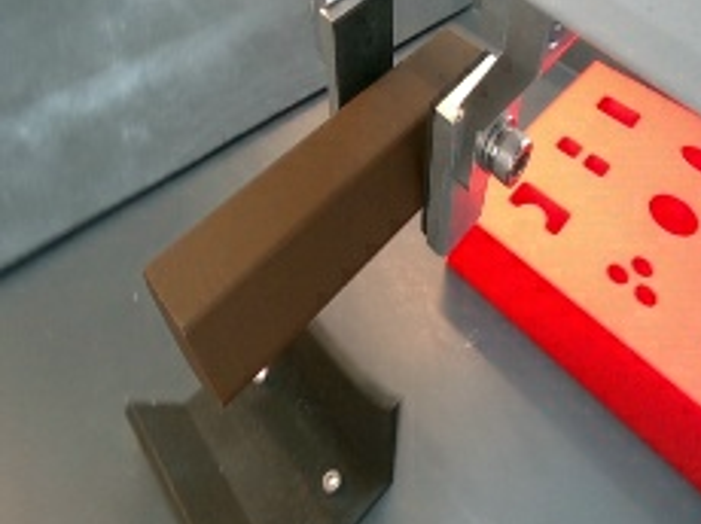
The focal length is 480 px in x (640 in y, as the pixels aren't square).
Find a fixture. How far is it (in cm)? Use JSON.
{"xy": [272, 485], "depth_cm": 28.3}
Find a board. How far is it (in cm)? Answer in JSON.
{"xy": [644, 260], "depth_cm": 33.1}
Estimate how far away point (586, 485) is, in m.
0.30
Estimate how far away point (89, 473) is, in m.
0.29
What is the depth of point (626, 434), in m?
0.32
